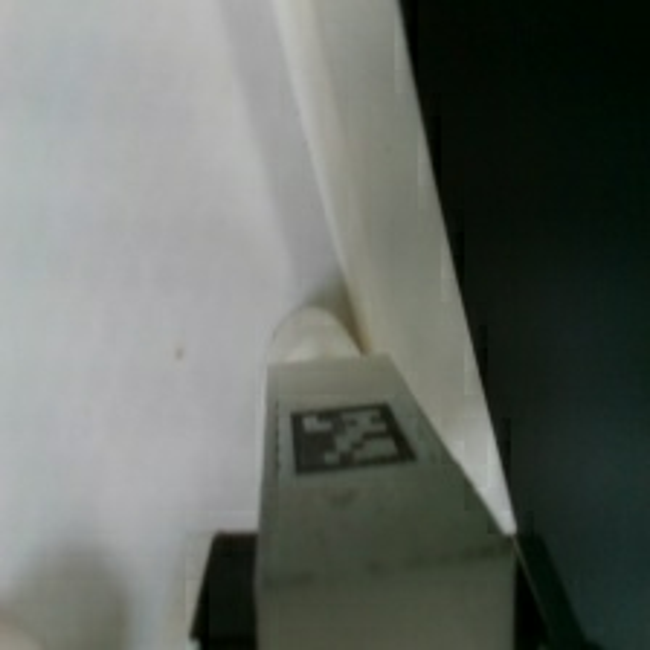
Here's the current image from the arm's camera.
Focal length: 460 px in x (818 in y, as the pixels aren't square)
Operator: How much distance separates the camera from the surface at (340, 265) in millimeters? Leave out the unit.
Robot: 148
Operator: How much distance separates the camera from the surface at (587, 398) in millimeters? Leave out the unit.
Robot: 172
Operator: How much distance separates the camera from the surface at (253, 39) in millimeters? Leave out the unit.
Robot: 138
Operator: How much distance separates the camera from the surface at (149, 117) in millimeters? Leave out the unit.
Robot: 136
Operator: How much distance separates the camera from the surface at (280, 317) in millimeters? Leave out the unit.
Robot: 148
